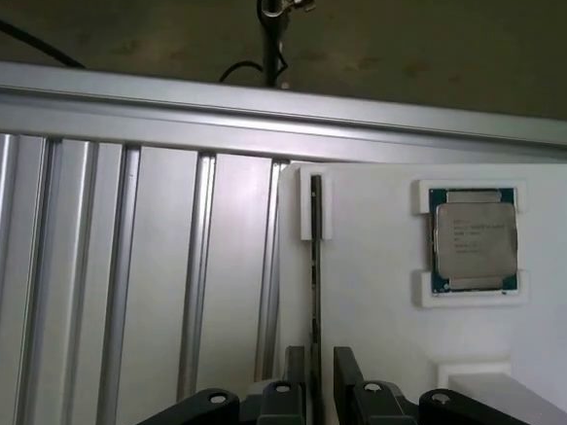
The real-world distance between the point at (439, 124) and the matte white moulded holder at (371, 309) is approximately 4.3 inches.
The depth of the point at (498, 47) is 44.9 inches.
Of the point at (434, 90) and the matte white moulded holder at (371, 309), the one nearer the lens is the matte white moulded holder at (371, 309).
The distance between the camera and the point at (439, 124) comes out to 8.4 inches.
